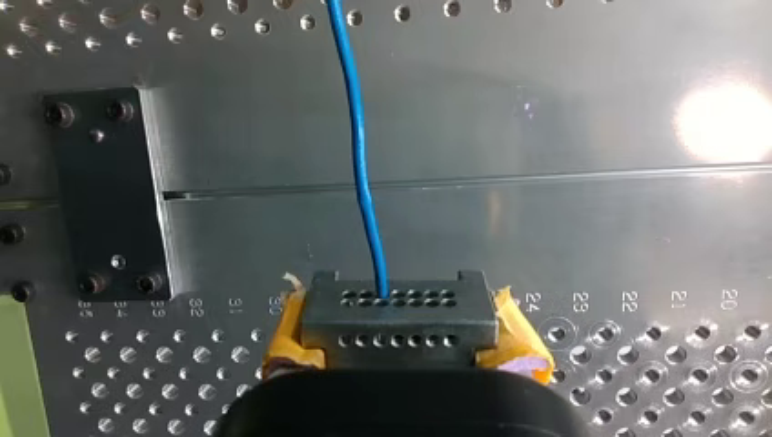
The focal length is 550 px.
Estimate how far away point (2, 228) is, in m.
0.271
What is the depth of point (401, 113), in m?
0.234
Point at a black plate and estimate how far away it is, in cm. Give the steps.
Position in the image: (110, 192)
Opposite edges: (89, 91), (123, 299)
Size in the image = √((123 − 89)² + (299 − 91)²) = 211 px
Actual size ≈ 9.8 cm
Distance = focal length × actual size / size in the image = 550 × 9.8 / 211 = 25.5 cm
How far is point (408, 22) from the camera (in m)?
0.225
